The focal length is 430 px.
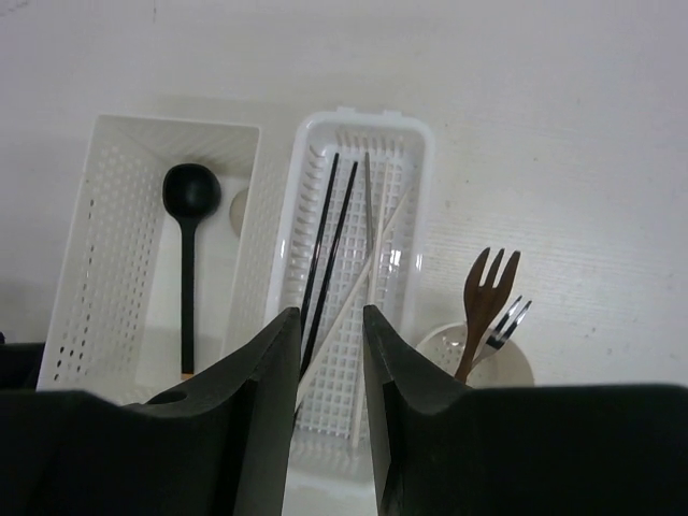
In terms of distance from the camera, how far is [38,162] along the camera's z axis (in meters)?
0.399

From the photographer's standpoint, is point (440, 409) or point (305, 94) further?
point (305, 94)

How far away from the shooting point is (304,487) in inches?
13.06

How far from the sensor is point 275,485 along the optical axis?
0.312ft

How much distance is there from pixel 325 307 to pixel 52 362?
190mm

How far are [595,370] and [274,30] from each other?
15.26 inches

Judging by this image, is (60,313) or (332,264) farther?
(332,264)

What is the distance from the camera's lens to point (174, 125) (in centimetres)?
27.9

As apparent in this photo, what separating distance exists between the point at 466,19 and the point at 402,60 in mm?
63

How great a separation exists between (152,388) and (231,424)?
0.338 meters

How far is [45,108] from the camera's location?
0.405 m

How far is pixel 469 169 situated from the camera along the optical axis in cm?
34.2

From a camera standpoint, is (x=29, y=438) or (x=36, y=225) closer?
(x=29, y=438)

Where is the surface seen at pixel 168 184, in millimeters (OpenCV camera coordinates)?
(-142, -61, 338)

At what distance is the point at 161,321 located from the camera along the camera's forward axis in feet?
1.179

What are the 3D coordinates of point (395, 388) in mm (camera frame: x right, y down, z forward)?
(9, 23, 77)

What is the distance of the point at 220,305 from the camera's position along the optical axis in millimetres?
355

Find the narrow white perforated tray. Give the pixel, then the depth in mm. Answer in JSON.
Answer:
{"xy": [425, 173], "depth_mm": 305}
